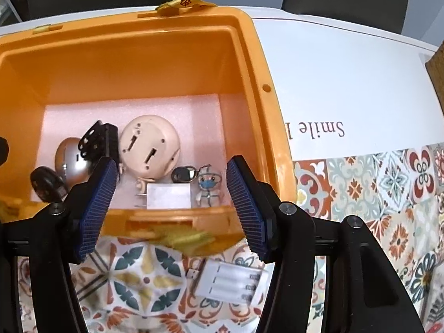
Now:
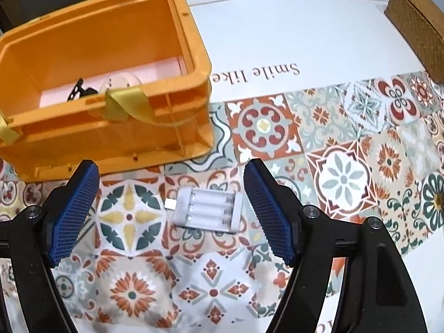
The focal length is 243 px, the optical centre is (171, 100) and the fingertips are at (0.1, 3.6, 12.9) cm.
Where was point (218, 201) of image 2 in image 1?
[242, 277]
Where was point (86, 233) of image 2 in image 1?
[98, 287]
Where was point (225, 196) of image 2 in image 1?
[249, 272]
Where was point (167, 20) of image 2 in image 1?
[222, 55]
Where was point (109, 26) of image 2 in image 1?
[144, 51]
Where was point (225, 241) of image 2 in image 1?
[240, 311]
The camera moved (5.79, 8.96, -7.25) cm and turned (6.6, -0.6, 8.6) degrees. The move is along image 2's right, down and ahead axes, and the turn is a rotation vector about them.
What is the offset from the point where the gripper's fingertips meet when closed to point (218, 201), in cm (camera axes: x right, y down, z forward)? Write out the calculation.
Match in image 1: (242, 277)
Lens distortion: too large to triangulate
Estimated depth ≈ 25.7 cm
Right of the camera ≈ 5.4 cm
Down from the camera ≈ 11.6 cm
Offset = (right, down, depth) - fingertips = (5.4, 11.6, 25.7) - (0.1, 3.6, 12.9) = (5.3, 8.0, 12.8) cm
Between the fingers? no
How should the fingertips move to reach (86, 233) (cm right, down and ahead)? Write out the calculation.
Match in image 1: (98, 287)
Lens distortion: too large to triangulate
Estimated depth ≈ 26.0 cm
Right of the camera ≈ -10.8 cm
Down from the camera ≈ 16.8 cm
Offset = (right, down, depth) - fingertips = (-10.8, 16.8, 26.0) - (0.1, 3.6, 12.9) = (-10.9, 13.2, 13.1) cm
Between the fingers? no
